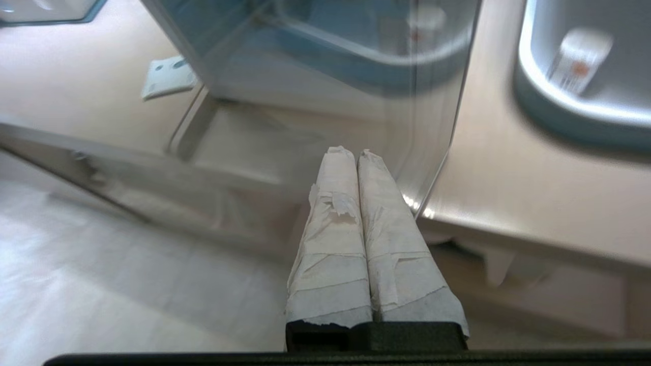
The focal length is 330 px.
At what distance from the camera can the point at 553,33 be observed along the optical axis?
430mm

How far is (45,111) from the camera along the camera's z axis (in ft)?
2.234

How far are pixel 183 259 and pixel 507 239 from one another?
1355 mm

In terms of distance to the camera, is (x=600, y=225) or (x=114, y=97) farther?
(x=114, y=97)

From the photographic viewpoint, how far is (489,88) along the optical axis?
447 millimetres

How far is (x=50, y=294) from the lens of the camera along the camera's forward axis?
1.519 meters

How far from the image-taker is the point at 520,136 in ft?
1.347

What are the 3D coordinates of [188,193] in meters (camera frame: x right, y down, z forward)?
(-0.450, 0.026, 1.074)

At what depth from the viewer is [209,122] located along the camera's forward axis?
548 millimetres

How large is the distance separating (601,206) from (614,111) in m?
0.101

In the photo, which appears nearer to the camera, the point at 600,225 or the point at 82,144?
the point at 600,225

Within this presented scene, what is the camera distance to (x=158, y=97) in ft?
2.000

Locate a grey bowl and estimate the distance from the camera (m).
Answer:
(559,110), 0.377 m

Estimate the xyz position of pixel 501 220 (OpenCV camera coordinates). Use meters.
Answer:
(0.197, 0.040, 0.375)

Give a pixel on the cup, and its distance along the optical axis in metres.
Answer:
(579, 60), 0.378 metres

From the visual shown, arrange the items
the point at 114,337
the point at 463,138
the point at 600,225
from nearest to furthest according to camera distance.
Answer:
the point at 600,225, the point at 463,138, the point at 114,337

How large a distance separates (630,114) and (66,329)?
1.962 meters

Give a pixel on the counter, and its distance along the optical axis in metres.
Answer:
(508, 172), 0.395 metres

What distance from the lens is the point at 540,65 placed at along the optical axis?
388 millimetres

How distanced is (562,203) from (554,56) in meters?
0.182
